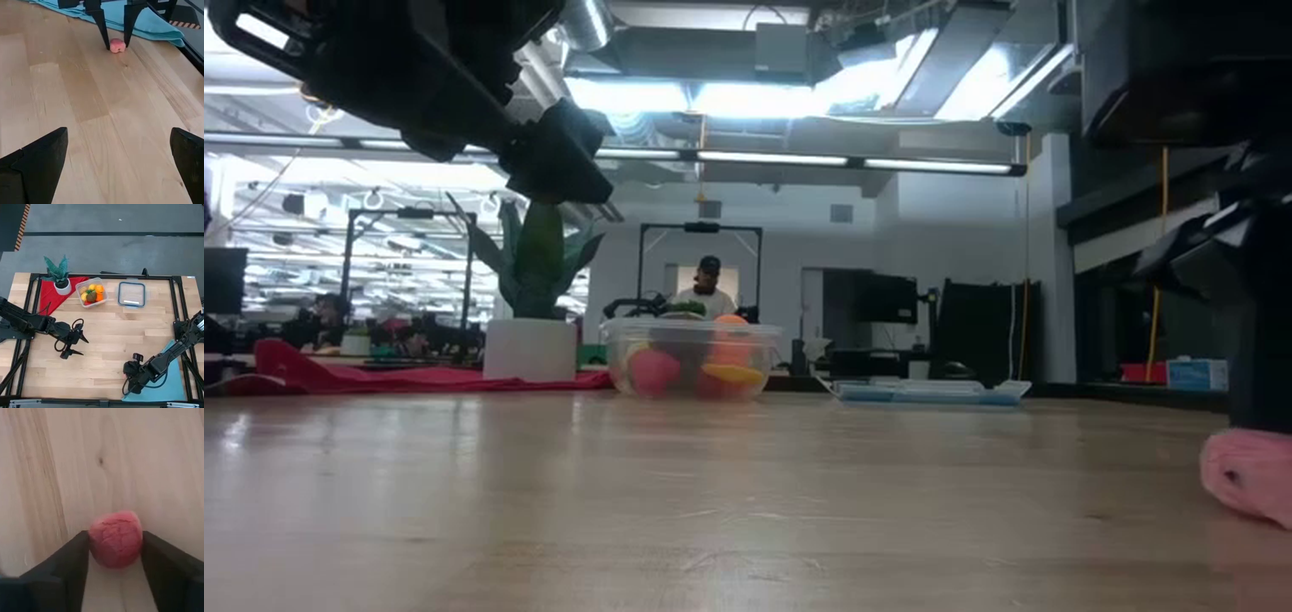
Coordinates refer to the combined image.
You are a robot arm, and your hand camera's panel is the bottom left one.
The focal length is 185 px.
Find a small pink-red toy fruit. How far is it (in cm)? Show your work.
Location: (115, 539)
Endpoints: (112, 513), (120, 567)
Span in pixels = √((120 - 112)² + (567 - 513)²) = 55 px
Real span ≈ 2.8 cm
Depth = focal length × real span / span in pixels = 185 × 2.8 / 55 = 9.4 cm
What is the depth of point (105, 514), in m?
0.108
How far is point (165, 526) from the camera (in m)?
0.104
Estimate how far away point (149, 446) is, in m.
0.107
